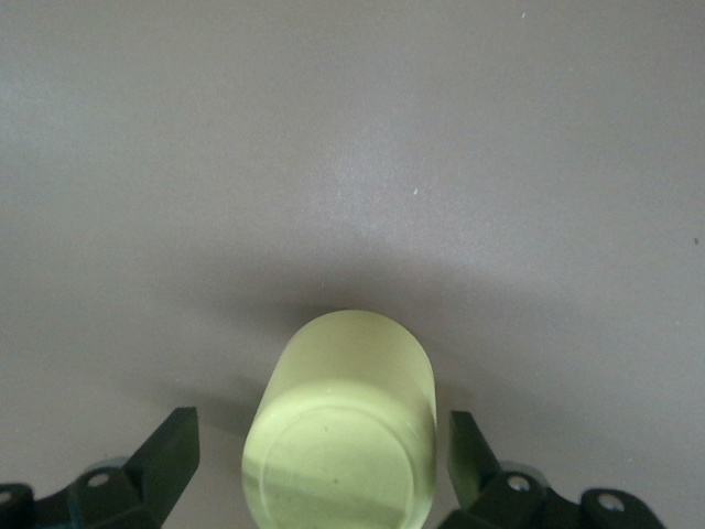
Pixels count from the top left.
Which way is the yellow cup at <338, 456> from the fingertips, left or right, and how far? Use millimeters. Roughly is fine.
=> 6 right
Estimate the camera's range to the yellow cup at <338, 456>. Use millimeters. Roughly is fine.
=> 116
